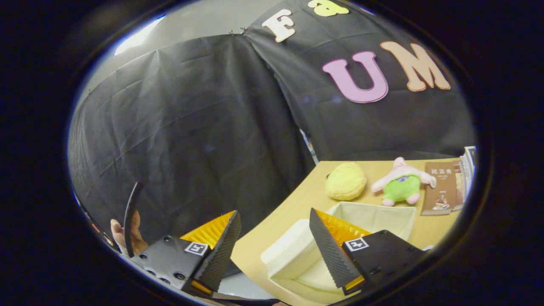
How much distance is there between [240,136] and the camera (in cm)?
72.5

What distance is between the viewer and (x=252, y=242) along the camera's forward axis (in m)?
0.51

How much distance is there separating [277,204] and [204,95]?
85.2 centimetres

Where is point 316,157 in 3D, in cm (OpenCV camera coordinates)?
(31.9, -1.1, 104.2)

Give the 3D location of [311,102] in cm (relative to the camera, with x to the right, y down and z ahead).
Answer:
(23.1, -41.0, 80.2)

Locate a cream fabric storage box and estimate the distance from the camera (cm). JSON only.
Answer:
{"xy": [378, 219], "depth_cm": 23.9}

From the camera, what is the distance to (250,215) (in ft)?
2.45

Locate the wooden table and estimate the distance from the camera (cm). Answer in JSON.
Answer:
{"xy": [297, 200], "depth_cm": 65.8}

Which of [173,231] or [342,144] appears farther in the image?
[342,144]

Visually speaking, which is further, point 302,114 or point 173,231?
point 302,114

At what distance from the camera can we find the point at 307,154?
1.00m

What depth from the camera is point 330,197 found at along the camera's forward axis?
0.55 meters

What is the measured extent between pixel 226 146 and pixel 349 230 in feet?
2.26

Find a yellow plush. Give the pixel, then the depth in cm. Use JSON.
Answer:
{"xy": [345, 181], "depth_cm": 48.1}

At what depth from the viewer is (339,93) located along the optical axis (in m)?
0.65

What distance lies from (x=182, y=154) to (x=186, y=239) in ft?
2.05

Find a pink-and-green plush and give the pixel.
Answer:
(402, 182)

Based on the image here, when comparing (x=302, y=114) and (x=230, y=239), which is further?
(x=302, y=114)

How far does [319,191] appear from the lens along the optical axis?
0.64 meters

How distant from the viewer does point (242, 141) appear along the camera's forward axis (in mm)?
732

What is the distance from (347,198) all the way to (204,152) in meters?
0.68
